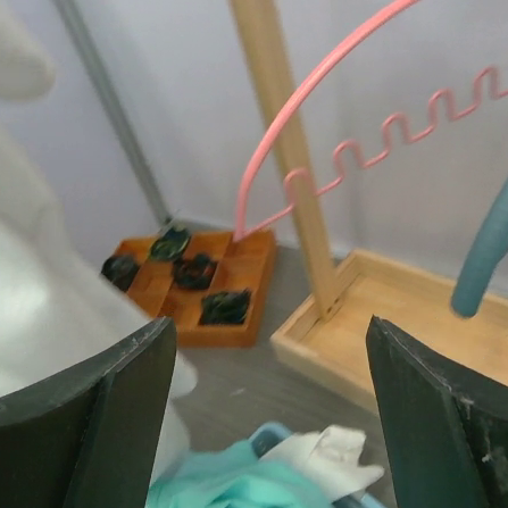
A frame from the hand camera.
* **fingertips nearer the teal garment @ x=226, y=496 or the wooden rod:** The teal garment
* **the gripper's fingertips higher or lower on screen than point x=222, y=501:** Higher
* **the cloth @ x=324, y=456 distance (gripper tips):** 39.5cm
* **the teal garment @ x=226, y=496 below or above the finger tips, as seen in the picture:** Below
